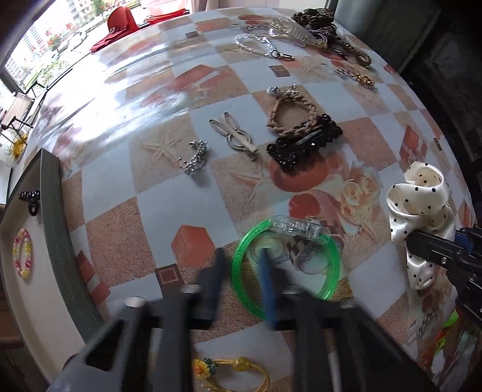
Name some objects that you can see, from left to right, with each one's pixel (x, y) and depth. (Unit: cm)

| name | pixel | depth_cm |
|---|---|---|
| silver chain bracelet | [198, 160] | 14.4 |
| black beaded hair clip | [288, 153] | 14.4 |
| brown braided hair tie | [292, 95] | 16.1 |
| green glow bracelet | [330, 250] | 12.6 |

